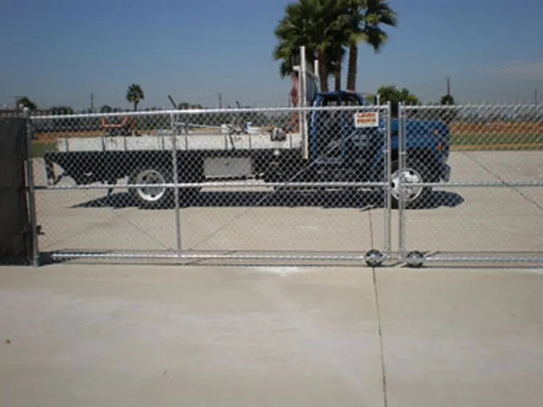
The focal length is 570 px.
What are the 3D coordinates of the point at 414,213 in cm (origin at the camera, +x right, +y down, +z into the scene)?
(284, 19, 1120)

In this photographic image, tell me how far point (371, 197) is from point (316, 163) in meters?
1.85

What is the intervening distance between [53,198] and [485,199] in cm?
1100

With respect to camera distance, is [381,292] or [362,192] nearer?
[381,292]

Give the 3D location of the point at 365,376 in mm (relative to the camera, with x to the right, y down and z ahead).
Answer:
(718, 1322, 4324)

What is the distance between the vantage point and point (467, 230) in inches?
375

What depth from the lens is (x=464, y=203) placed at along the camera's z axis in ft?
40.4

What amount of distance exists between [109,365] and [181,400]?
0.92 meters

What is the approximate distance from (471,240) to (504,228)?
1.20m

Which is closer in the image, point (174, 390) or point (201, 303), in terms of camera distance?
point (174, 390)

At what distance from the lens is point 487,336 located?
16.3 feet

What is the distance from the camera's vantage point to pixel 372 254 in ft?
23.3

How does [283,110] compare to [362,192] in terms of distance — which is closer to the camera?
[283,110]

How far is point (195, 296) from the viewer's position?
6.35 meters

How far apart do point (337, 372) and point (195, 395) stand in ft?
3.63

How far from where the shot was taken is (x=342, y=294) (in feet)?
20.3

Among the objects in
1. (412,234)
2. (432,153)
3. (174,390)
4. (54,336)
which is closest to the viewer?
(174,390)

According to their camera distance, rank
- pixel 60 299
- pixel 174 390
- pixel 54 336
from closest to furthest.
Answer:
pixel 174 390 < pixel 54 336 < pixel 60 299

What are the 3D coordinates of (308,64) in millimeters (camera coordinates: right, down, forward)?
(826, -3102, 12600)

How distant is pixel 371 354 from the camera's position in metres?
4.70

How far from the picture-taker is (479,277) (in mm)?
6607

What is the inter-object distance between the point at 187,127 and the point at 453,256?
6.68 m

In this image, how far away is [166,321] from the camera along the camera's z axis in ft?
18.4
